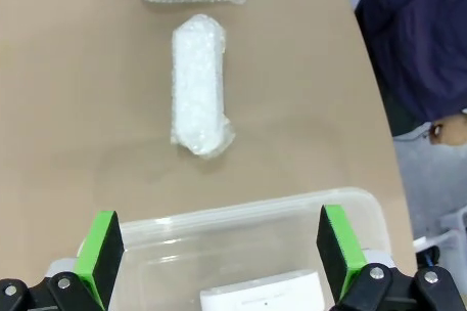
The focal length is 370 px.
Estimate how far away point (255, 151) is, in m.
0.489
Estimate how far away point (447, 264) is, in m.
1.201
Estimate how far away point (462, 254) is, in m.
1.197
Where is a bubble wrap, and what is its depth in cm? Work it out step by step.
Location: (200, 125)
Endpoints: (173, 86), (223, 86)
Apparent size = 223 - 173 = 50 px
Real size ≈ 5.9 cm
Depth = focal length × real size / apparent size = 370 × 5.9 / 50 = 43.7 cm
